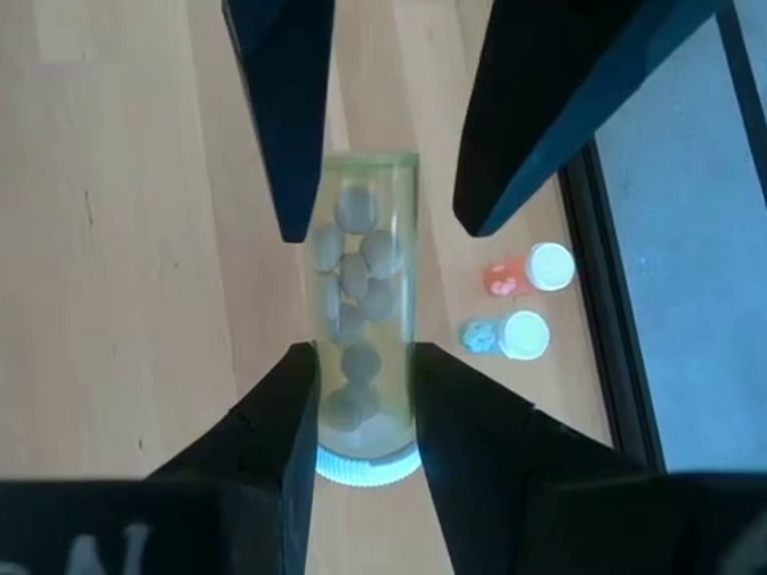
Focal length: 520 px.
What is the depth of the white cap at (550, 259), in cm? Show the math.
Real size ≈ 2.6 cm
Edge pixels: (550, 243), (550, 289)
Size in the image = 289 − 243 = 46 px
Distance from the camera = focal length × real size ÷ size in the image = 520 × 2.6 ÷ 46 = 29.4 cm
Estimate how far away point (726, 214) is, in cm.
132.9
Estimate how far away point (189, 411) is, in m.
0.295
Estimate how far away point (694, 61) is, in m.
1.392
